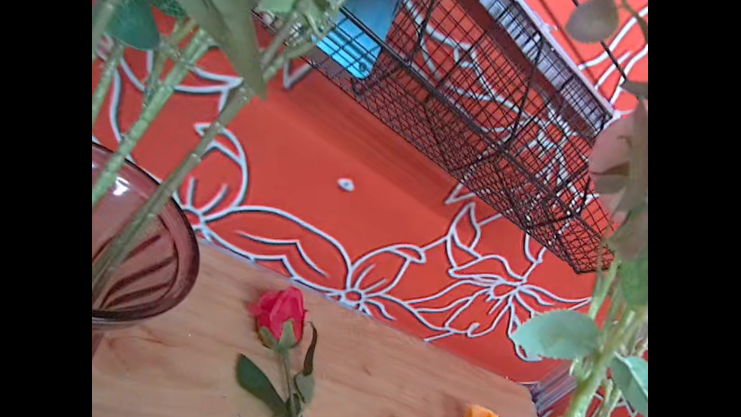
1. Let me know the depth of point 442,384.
74 centimeters
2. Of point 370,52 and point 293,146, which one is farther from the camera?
point 293,146
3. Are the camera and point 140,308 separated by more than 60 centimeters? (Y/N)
N
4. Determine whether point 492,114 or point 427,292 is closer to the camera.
point 492,114
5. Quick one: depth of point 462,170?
62 centimeters
